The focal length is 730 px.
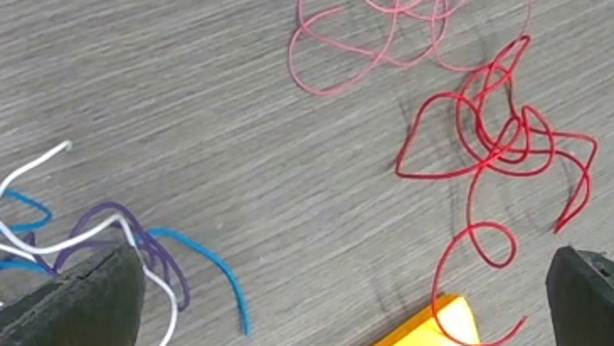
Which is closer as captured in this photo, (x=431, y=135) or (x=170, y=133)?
(x=170, y=133)

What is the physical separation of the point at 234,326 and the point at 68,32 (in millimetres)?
136

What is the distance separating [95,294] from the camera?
123 millimetres

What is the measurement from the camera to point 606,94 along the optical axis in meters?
0.375

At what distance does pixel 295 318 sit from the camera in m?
0.313

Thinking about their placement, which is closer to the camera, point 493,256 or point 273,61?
point 273,61

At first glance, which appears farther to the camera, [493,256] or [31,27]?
[493,256]

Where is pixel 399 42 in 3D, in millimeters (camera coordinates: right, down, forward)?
(44, -61, 340)

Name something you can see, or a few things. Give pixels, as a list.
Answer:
- pink cable (397, 2)
- red cable (490, 162)

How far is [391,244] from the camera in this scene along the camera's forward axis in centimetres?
33.0

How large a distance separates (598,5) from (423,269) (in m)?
0.175

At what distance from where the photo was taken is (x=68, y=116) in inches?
11.52

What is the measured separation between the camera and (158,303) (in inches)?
11.69

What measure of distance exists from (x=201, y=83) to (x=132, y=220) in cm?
6.4

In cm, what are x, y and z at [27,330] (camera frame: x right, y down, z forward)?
(-3.7, 2.1, 10.0)

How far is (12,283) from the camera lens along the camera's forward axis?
0.925 ft

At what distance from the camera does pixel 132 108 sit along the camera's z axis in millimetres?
300

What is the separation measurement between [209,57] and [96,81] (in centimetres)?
4.6
